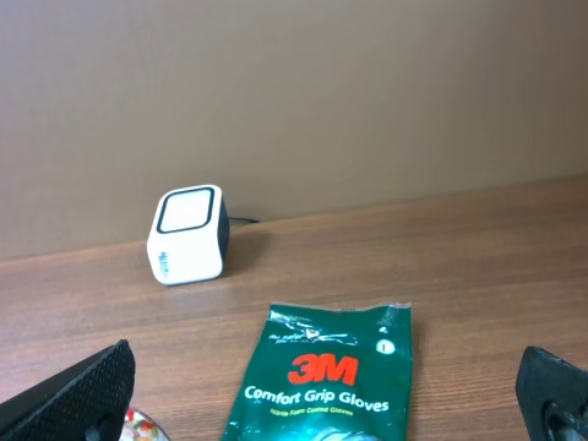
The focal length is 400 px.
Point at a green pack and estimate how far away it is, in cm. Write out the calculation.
Position in the image: (325, 390)
Edge pixels: (246, 372), (410, 372)
Size in the image = 410 - 246 = 164 px
Real size: about 13.3 cm
Distance = focal length * real size / size in the image = 400 * 13.3 / 164 = 32.4 cm
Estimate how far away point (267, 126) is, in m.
0.580
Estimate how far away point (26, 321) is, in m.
0.480
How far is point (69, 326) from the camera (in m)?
0.456
